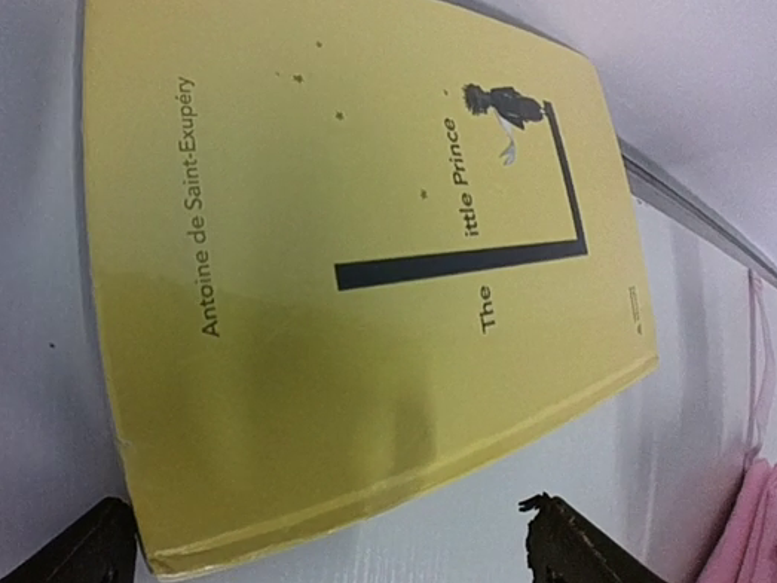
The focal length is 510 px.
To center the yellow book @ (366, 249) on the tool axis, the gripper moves 0.006 metres to the right and 0.039 metres up.
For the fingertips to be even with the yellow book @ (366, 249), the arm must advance 0.051 metres.
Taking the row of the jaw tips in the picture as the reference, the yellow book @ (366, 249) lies above it.
